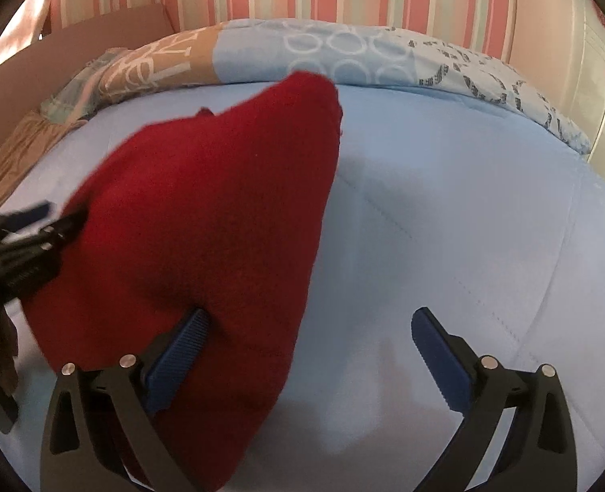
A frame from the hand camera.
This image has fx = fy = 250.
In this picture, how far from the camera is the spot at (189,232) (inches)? 4.0 in
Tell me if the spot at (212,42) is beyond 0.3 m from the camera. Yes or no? yes
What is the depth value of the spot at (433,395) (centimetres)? 10.4 cm
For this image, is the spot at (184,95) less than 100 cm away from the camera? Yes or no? yes
